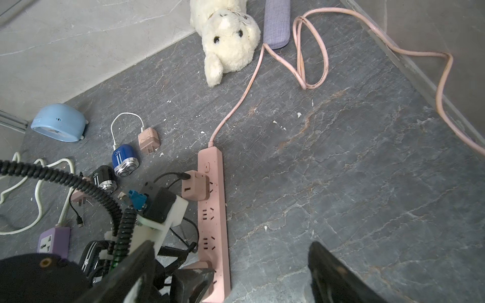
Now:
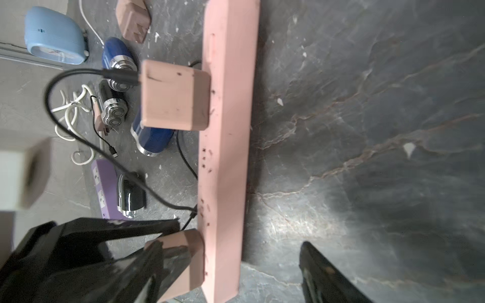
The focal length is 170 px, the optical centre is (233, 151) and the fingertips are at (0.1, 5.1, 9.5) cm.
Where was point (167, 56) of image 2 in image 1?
[167, 166]
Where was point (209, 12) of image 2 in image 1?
[200, 157]
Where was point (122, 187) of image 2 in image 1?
[93, 253]
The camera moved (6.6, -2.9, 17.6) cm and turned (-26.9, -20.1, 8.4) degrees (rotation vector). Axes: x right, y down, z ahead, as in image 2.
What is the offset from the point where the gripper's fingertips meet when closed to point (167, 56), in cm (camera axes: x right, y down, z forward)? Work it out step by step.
Same point in image 1: (167, 166)
Lens distortion: small
Without the rotation = (167, 166) rotated by (26.9, 20.1, -8.4) degrees = (225, 89)
Disparity in x = 225 - 167 = 58 px
Pixels from centre = 225 - 233 = -8 px
Depth = (focal length * move right - pixels from centre * move ahead) / disparity = (170 * 6.6 - (-8) * 17.6) / 58 = (1122 - (-140.8)) / 58 = 1262.8 / 58 = 21.8 cm
Right of the camera ~ -8.4 cm
Down from the camera ~ -11.5 cm
From the fingertips = (right, down, depth) - fingertips = (-8.4, -11.5, 21.8) - (0.1, 5.1, 9.5) = (-8.5, -16.6, 12.3) cm
Between the fingers? no
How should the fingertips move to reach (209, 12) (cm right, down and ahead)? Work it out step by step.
Same point in image 1: (200, 157)
Lens distortion: small, but non-square pixels can throw off triangulation
Depth by eye ~ 12.2 cm
Right of the camera ~ -1.7 cm
Down from the camera ~ -9.4 cm
From the fingertips = (right, down, depth) - fingertips = (-1.7, -9.4, 12.2) - (0.1, 5.1, 9.5) = (-1.8, -14.5, 2.7) cm
Between the fingers? no
